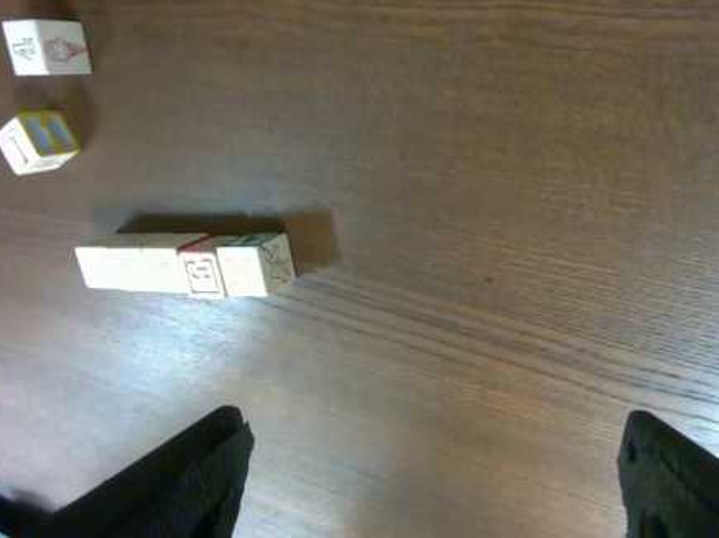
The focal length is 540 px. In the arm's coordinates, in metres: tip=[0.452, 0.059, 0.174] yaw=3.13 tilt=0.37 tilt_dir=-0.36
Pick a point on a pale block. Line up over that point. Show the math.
Pale block: at (46, 41)
Where the gripper would land: (563, 209)
Error right in the image ≈ -0.298 m
Error up in the image ≈ 0.080 m
Image right, in the arm's axes = (cos(yaw), sin(yaw)) = (cos(3.13), sin(3.13)) = (-1.000, 0.012)
Image up, in the arm's axes = (-sin(yaw), cos(yaw)) = (-0.012, -1.000)
Move = error right × image right + error up × image up = -0.298 × (-1.000, 0.012) + 0.080 × (-0.012, -1.000) = (0.297, -0.084) m
New position = tip + move = (0.452, 0.059) + (0.297, -0.084) = (0.749, -0.025) m
Distance to move = √(0.297² + (-0.084)²) = 0.309 m
Lined up to begin with (within 0.02 m)? 0.309 ≥ 0.02, so no
